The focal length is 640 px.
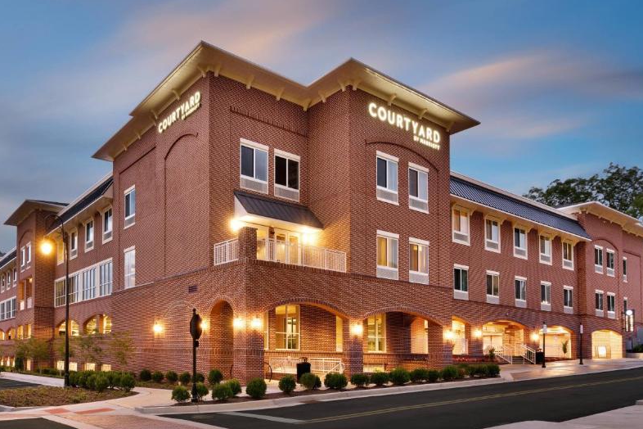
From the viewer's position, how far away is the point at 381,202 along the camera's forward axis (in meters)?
33.6

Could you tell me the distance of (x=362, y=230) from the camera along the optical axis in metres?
32.1

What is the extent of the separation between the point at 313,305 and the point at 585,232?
109 feet

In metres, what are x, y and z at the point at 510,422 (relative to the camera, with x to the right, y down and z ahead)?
(4.74, 5.21, 16.04)

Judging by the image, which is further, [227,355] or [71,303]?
[71,303]

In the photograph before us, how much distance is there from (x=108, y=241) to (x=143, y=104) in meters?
12.1

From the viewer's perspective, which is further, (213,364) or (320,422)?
(213,364)

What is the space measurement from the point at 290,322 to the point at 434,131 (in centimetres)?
1451

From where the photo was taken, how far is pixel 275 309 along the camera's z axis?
3157 centimetres

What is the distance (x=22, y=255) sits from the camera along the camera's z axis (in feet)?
194

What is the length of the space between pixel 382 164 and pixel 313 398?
15283mm

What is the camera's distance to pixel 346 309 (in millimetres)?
29736

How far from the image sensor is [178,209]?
109ft

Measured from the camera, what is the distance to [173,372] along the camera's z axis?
2932 cm

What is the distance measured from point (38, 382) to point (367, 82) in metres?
24.8

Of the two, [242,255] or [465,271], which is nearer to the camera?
[242,255]

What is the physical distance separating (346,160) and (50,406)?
17.6 metres

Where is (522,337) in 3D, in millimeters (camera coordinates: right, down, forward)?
(15041, 9227, 47941)

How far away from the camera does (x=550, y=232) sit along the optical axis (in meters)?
50.7

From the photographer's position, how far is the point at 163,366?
32538mm

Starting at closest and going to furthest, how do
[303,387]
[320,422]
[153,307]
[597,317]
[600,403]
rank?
[320,422]
[600,403]
[303,387]
[153,307]
[597,317]

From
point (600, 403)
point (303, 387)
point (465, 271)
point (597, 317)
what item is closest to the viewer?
point (600, 403)

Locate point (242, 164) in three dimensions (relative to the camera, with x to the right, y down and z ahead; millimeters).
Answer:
(-3914, -2450, 31611)
